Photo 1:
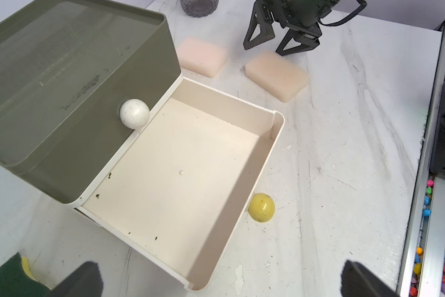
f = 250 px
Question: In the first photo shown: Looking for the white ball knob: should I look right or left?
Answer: left

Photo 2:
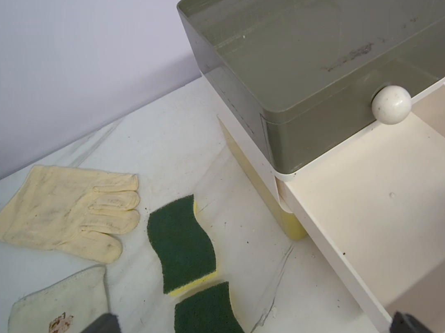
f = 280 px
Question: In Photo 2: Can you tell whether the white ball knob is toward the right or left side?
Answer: right

